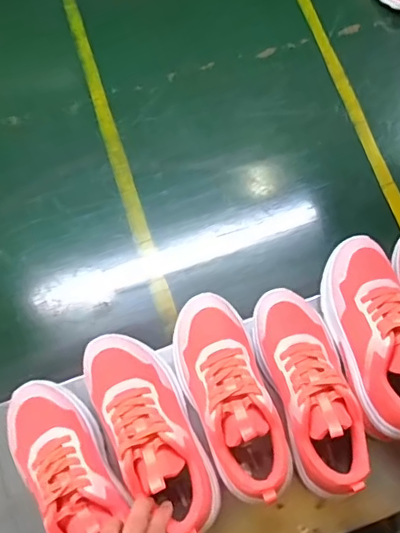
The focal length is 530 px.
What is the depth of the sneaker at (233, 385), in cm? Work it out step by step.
Edges: (191, 299), (271, 503)
True span parallel to the image plane: about 23.6 cm
Span in the image = sqrt((271 - 191)^2 + (503 - 299)^2) = 219 px
Distance = focal length * true span / span in the image = 530 * 23.6 / 219 = 57.1 cm
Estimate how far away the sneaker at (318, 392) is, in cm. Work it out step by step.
Edges: (275, 289), (349, 495)
True span parallel to the image plane: about 23.6 cm
Span in the image = sqrt((349 - 275)^2 + (495 - 289)^2) = 219 px
Distance = focal length * true span / span in the image = 530 * 23.6 / 219 = 57.1 cm
